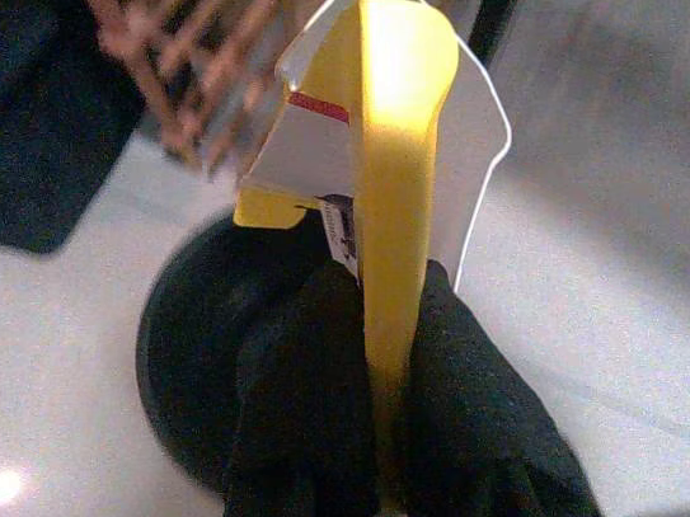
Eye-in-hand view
Q: The surface at (362, 48) and the surface at (78, 372): which is further from the camera?
A: the surface at (78, 372)
Q: Tell me if the surface at (42, 393) is nearer to the camera than 100 cm.
A: yep
Q: I want to know how far the surface at (628, 278) is from the camera. Use centimetres. A rough figure will do.
A: 64 cm
Q: The surface at (256, 318) — depth? Use centimetres. A rough figure will do.
A: 57 cm
